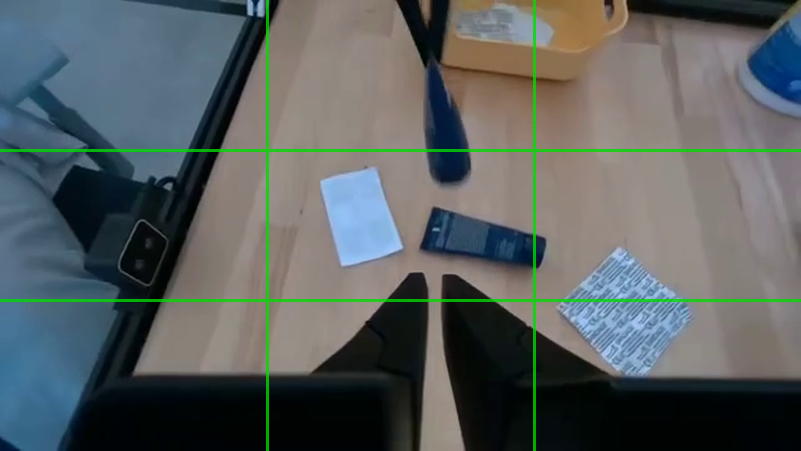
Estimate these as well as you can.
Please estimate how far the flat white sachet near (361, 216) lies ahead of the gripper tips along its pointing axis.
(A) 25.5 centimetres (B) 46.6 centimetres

A

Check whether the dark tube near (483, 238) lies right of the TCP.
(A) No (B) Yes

B

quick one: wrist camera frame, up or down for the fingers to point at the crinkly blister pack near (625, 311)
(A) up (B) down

B

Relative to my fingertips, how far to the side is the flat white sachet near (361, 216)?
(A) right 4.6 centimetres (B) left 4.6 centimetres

B

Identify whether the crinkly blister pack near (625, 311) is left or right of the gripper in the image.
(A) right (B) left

A

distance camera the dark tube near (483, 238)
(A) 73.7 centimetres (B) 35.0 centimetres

B

